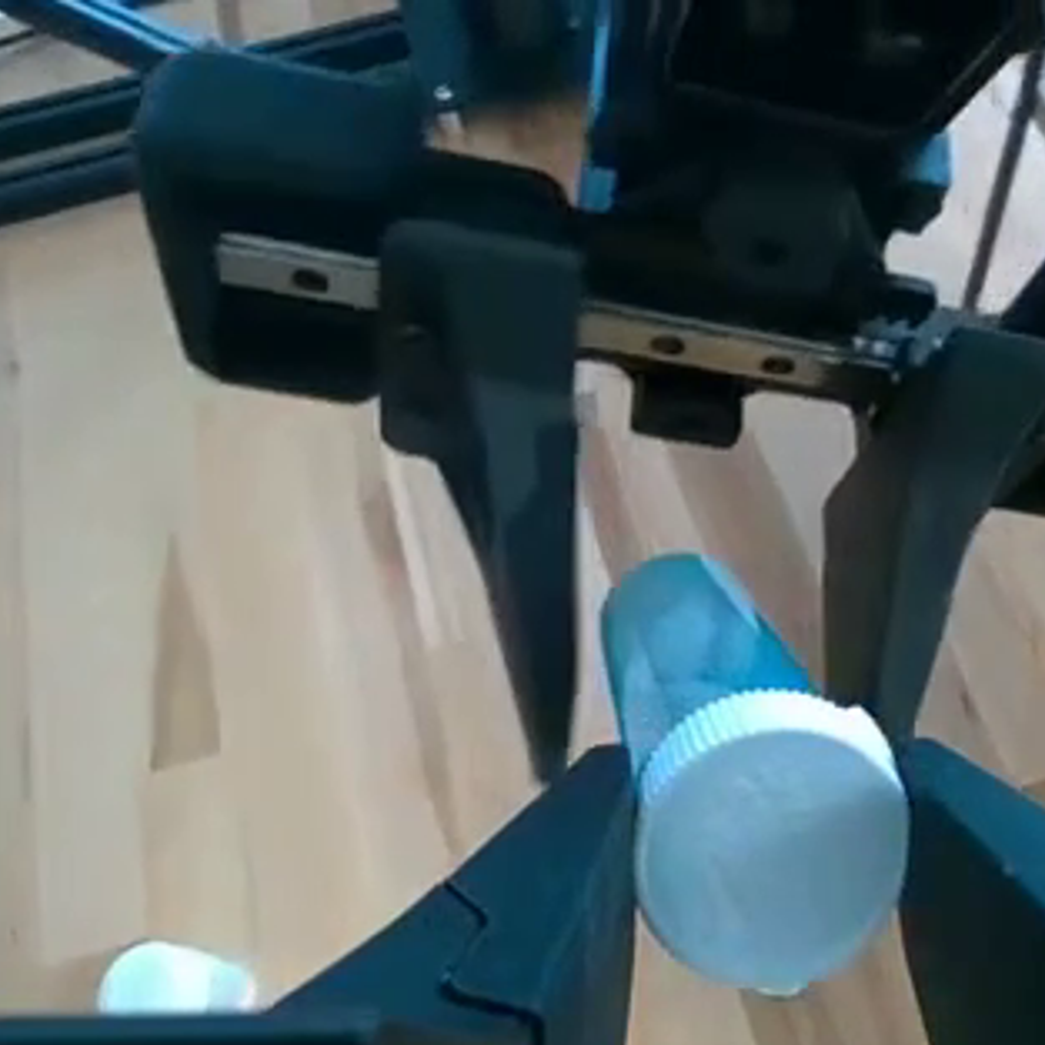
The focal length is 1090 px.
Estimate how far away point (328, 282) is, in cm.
18.4
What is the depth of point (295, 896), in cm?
43.9
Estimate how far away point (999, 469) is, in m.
0.178
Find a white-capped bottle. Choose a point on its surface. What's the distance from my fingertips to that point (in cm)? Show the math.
Where the fingertips would meet: pixel (774, 785), depth ≈ 10.9 cm
White-capped bottle: pixel (181, 979), depth ≈ 37.1 cm
Forward = object depth - fingertip depth = 37.1 - 10.9 = 26.2 cm
Right of the fingertips ≈ -17.9 cm
Down from the fingertips ≈ 11.2 cm
Total distance = √(forward² + right² + down²) = √(26.2² + (-17.9)² + 11.2²) = 33.6 cm
